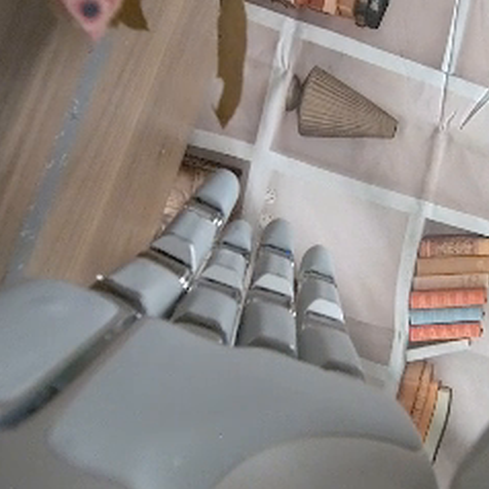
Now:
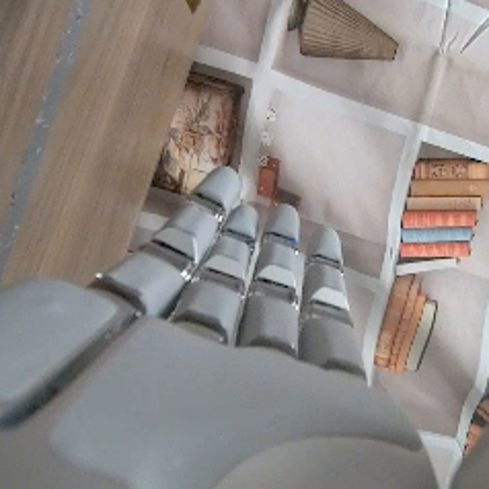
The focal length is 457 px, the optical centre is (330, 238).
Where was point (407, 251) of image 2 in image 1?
[417, 335]
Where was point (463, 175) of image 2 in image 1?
[470, 251]
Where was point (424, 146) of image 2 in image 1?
[428, 224]
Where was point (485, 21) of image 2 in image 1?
[483, 98]
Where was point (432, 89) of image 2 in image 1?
[434, 166]
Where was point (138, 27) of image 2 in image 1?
[136, 119]
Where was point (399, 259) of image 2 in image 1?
[409, 344]
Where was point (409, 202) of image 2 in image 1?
[416, 282]
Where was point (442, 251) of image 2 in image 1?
[453, 333]
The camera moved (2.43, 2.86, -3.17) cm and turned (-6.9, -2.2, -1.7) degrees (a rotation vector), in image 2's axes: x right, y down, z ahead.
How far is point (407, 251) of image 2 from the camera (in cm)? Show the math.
Same point in image 1: (417, 335)
Lens distortion: small, but non-square pixels can throw off triangulation
Estimated depth ≈ 58.3 cm
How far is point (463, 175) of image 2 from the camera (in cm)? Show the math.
Same point in image 1: (470, 251)
Lens distortion: small
With the camera's turn undone = (470, 251) rotated by (6.9, 2.2, 1.7) degrees = (490, 200)
Shift in x = 490 - 463 = 27 px
Pixels from centre = 490 - 330 = 160 px
Depth = (focal length * move right - pixels from centre * move ahead) / shift = (457 * 2.43 - 160 * (-3.17)) / 27 = (1110.51 - (-507.2)) / 27 = 1617.71 / 27 = 59.9 cm
